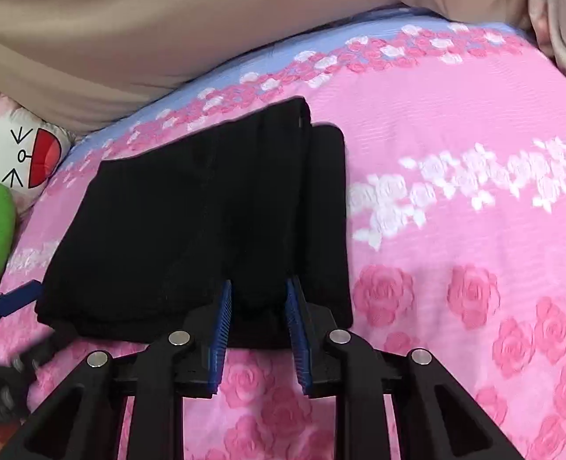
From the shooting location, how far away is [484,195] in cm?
15.2

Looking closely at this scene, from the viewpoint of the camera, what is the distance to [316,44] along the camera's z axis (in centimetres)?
38.0

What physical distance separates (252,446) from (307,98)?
33.4cm

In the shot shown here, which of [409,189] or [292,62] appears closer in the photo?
[409,189]

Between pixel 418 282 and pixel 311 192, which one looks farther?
pixel 311 192

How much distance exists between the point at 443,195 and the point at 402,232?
0.04m

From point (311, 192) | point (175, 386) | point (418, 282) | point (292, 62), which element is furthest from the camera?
point (292, 62)

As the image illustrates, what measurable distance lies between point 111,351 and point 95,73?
56.0 centimetres

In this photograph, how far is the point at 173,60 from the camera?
1.348ft

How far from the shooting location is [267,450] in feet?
0.37

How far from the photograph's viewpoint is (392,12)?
0.34 metres

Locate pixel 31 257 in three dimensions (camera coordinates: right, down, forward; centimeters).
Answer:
(-49.8, 6.2, 36.6)

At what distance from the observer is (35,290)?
164 millimetres

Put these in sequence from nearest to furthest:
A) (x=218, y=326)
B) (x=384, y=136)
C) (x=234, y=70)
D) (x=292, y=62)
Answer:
(x=218, y=326) → (x=384, y=136) → (x=292, y=62) → (x=234, y=70)

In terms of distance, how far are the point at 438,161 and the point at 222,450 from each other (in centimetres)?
24.6

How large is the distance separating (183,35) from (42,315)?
1.505 feet

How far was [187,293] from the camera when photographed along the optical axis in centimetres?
15.6

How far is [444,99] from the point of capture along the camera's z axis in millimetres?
217

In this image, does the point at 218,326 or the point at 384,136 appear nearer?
the point at 218,326

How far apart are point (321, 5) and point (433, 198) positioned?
37.6 centimetres

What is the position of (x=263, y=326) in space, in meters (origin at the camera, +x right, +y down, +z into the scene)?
(-0.009, 0.051, 0.138)

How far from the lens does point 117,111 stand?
545 mm

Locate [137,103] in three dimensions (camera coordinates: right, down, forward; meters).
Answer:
(-0.338, -0.298, 0.525)
